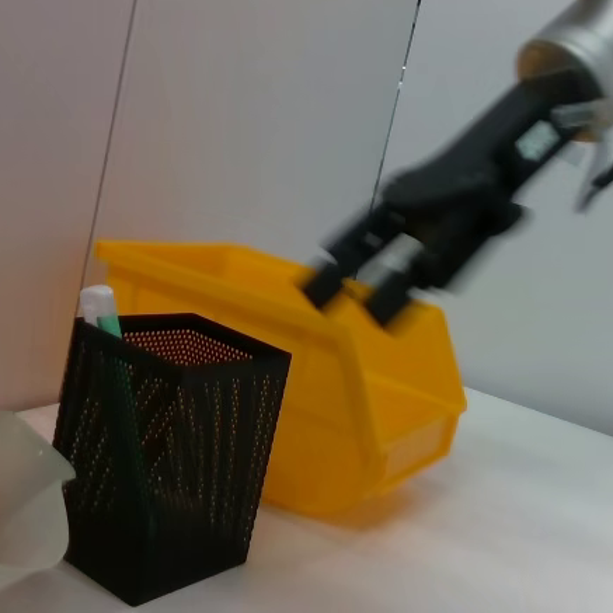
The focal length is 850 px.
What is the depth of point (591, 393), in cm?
88.0
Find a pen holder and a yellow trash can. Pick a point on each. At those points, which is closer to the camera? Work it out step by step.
Pen holder: at (170, 406), depth ≈ 35.9 cm
Yellow trash can: at (364, 424), depth ≈ 46.8 cm
Comparison: 35.9 < 46.8
Closer to the camera: pen holder
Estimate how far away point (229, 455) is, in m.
0.395
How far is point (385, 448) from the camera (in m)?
0.470
